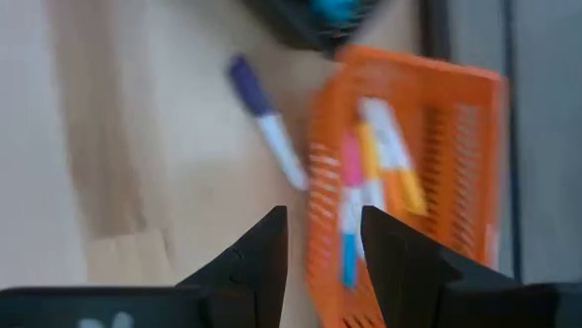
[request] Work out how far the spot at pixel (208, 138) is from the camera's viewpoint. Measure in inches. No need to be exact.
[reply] 7
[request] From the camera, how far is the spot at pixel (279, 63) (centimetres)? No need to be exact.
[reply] 20
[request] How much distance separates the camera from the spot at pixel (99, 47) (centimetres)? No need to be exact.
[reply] 16
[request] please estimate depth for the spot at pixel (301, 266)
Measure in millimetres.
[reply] 210
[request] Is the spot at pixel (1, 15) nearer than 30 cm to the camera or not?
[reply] Yes.
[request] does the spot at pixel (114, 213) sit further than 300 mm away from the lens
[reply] No.
